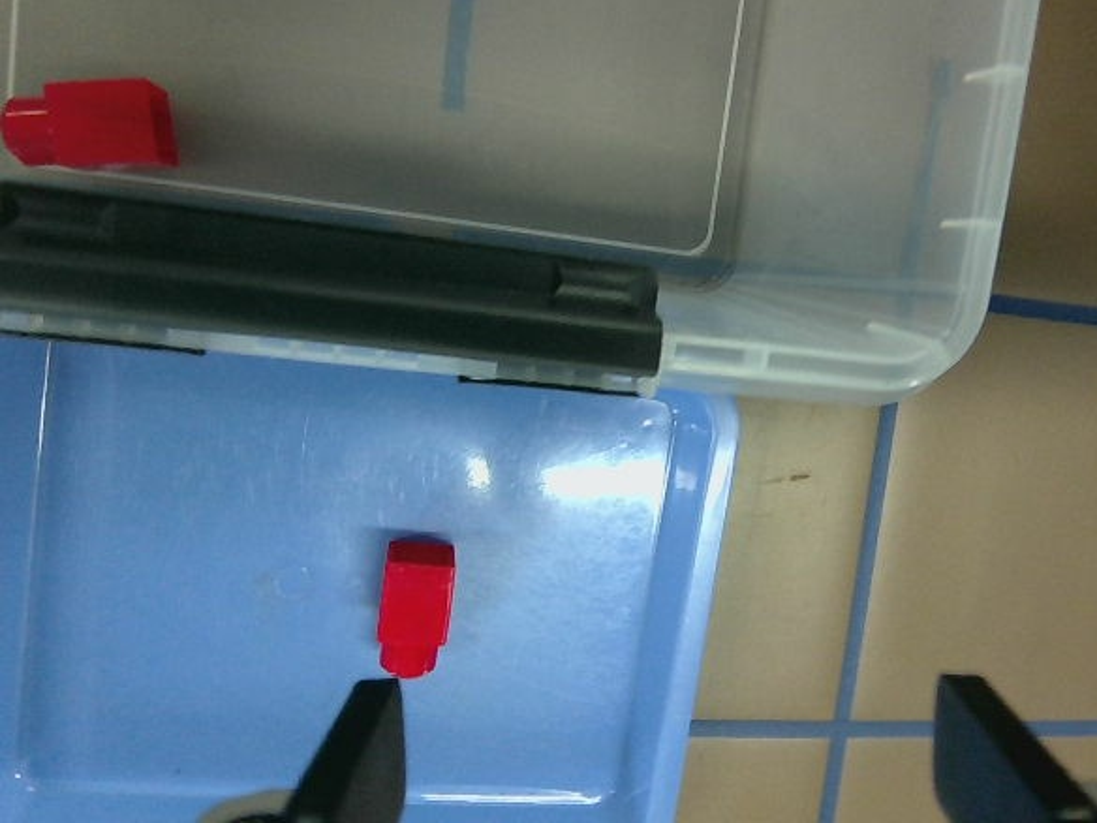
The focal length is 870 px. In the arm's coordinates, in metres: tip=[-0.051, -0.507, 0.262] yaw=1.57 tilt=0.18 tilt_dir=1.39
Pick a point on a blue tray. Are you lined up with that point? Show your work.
Blue tray: at (201, 508)
Where the gripper would land: (533, 420)
Offset right in the image ≈ -0.152 m
Offset up in the image ≈ -0.034 m
Image right, in the arm's axes = (cos(yaw), sin(yaw)) = (cos(1.57), sin(1.57)) = (0.001, 1.000)
Image up, in the arm's axes = (-sin(yaw), cos(yaw)) = (-1.000, 0.001)
Move = offset right × image right + offset up × image up = -0.152 × (0.001, 1.000) + (-0.034) × (-1.000, 0.001) = (0.034, -0.152) m
Goal = tip + move = (-0.051, -0.507) + (0.034, -0.152) = (-0.017, -0.659) m
Length of the move = √(0.034² + (-0.152)²) = 0.156 m
Lined up (within 0.02 m)? 0.156 ≥ 0.02, so no
